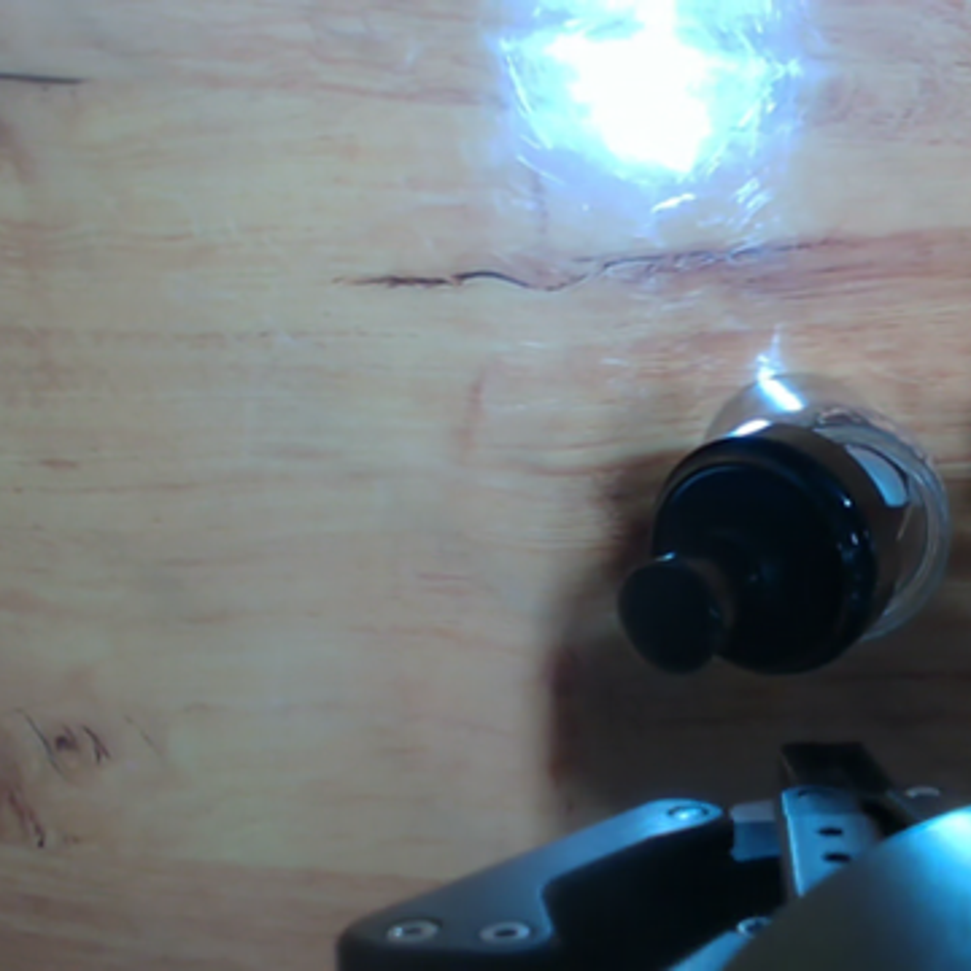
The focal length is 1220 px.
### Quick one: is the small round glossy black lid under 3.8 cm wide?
Nope

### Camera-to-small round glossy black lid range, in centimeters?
Around 29.3 cm

